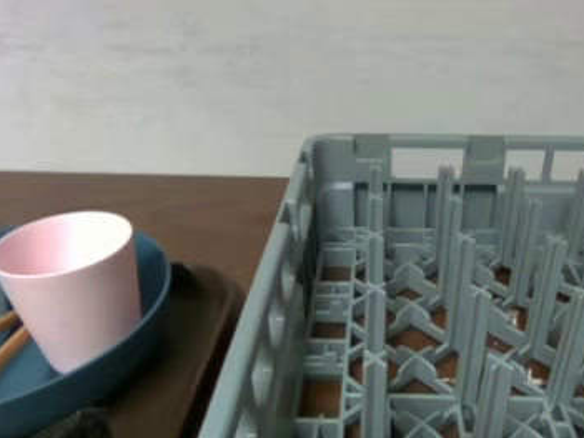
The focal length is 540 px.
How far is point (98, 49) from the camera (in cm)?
55.4
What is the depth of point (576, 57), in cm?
53.1
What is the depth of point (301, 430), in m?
0.29
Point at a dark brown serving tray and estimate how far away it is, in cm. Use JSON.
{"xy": [157, 407], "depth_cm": 31.3}
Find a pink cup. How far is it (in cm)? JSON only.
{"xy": [54, 248], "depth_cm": 32.9}
